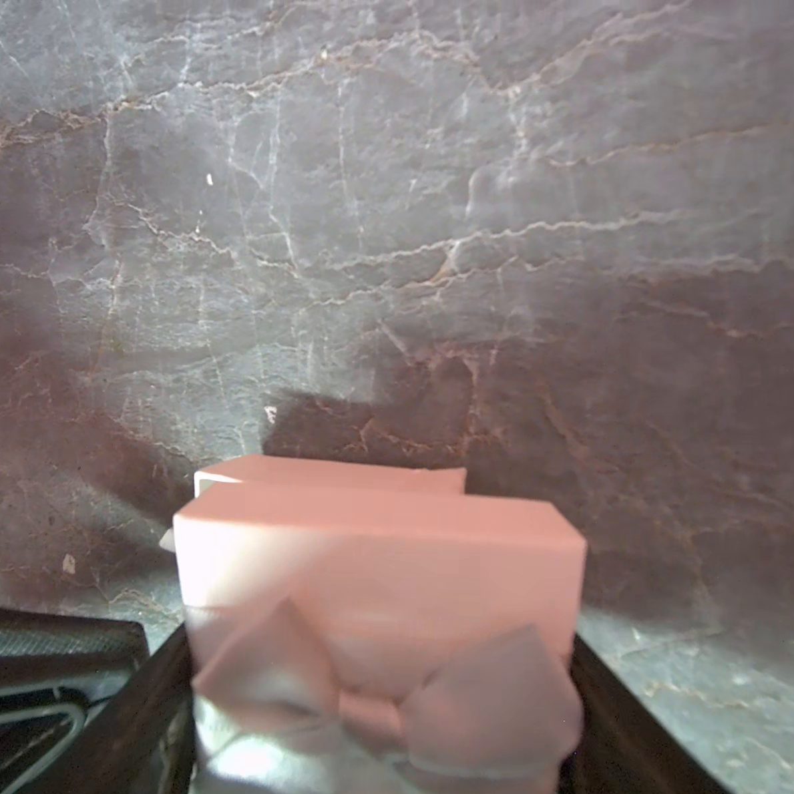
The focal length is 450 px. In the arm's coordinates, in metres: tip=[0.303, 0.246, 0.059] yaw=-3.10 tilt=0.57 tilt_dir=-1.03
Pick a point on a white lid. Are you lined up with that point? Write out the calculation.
White lid: pixel (378, 553)
Where the gripper would land: (368, 648)
Gap right in the image ≈ 0.007 m
Gap up in the image ≈ 0.024 m
Image right, in the arm's axes = (cos(yaw), sin(yaw)) = (cos(-3.10), sin(-3.10)) = (-0.999, -0.042)
Image up, in the arm's axes = (-sin(yaw), cos(yaw)) = (0.042, -0.999)
Move = gap right × image right + gap up × image up = 0.007 × (-0.999, -0.042) + 0.024 × (0.042, -0.999) = (-0.006, -0.024) m
Goal = tip + move = (0.303, 0.246) + (-0.006, -0.024) = (0.297, 0.222) m
Distance to move = √((-0.006)² + (-0.024)²) = 0.025 m
Lined up (within 0.02 m)? 0.025 ≥ 0.02, so no
